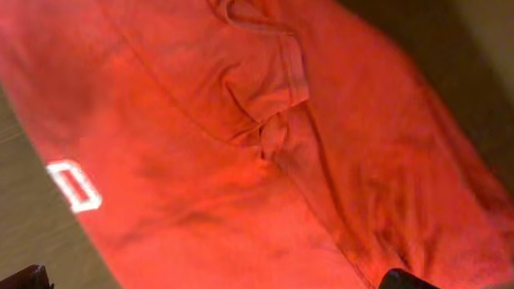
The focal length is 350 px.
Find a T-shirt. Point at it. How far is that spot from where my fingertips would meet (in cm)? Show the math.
Where the fingertips would meet: pixel (213, 285), depth: about 9.5 cm
T-shirt: pixel (239, 181), depth: about 26.6 cm
Forward = object depth - fingertip depth = 26.6 - 9.5 = 17.1 cm
Right of the fingertips: about 1.9 cm
Down from the fingertips: about -1.7 cm
Straight-line distance = sqrt(forward^2 + right^2 + down^2) = sqrt(17.1^2 + 1.9^2 + (-1.7)^2) = 17.3 cm
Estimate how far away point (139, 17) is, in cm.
27.8
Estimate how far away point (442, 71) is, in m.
0.305
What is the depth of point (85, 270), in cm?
24.2
